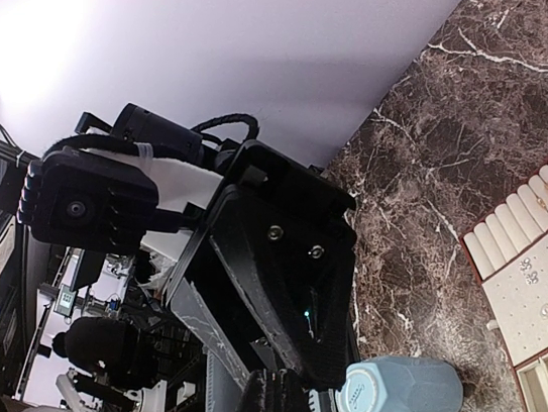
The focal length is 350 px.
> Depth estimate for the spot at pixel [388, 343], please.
About 382 millimeters
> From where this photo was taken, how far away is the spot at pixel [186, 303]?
About 143 millimeters
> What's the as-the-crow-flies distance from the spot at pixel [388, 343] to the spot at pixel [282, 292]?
About 324 millimeters
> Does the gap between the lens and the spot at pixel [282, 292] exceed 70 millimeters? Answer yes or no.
Yes
